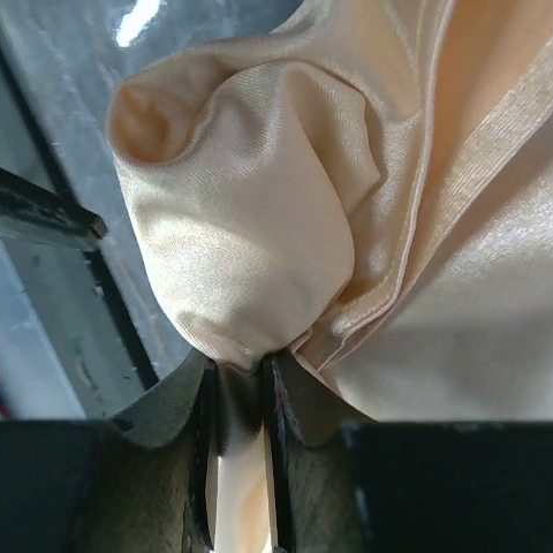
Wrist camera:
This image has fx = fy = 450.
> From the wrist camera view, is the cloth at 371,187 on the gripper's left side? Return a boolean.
false
